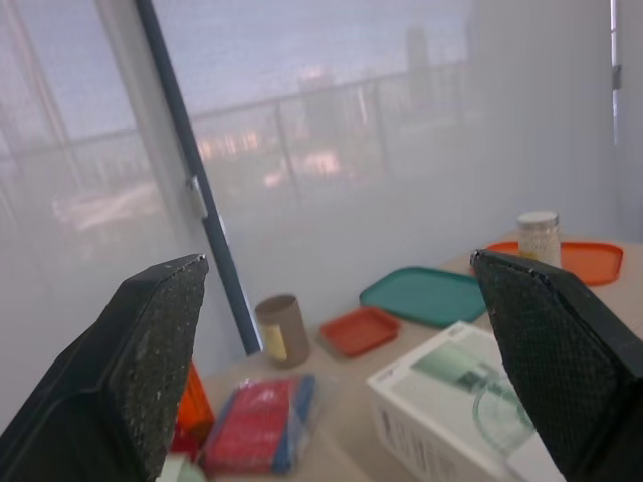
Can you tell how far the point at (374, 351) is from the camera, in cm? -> 65.2 cm
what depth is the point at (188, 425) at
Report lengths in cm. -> 50.4 cm
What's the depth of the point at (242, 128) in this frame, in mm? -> 782 mm
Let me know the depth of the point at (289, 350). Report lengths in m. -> 0.677 m
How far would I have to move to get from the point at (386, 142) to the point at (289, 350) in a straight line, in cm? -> 52.3 cm
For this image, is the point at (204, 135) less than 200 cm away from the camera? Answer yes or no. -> yes
